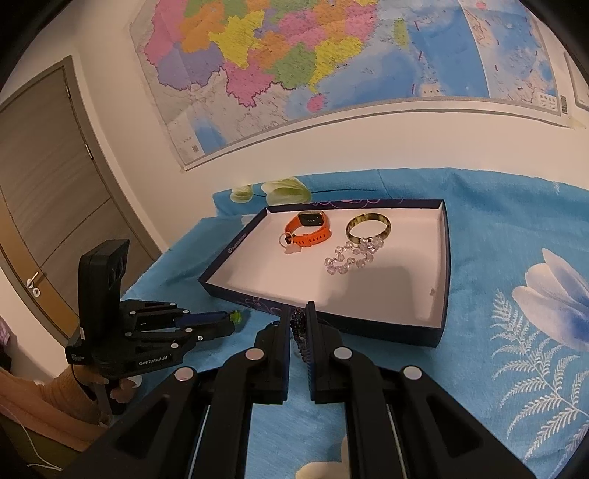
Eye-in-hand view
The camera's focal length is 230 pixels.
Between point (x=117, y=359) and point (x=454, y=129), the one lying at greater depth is point (x=454, y=129).
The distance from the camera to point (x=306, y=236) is 302 millimetres.
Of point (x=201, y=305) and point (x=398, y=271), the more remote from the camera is point (x=201, y=305).
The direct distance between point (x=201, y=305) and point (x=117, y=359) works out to 181 millimetres.
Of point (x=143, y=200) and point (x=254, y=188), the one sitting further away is point (x=143, y=200).
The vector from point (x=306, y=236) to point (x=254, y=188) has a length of 263 millimetres.
